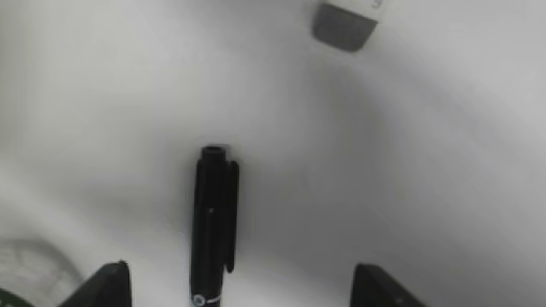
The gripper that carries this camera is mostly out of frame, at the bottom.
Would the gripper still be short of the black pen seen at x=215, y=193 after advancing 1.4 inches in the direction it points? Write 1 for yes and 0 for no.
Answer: 1
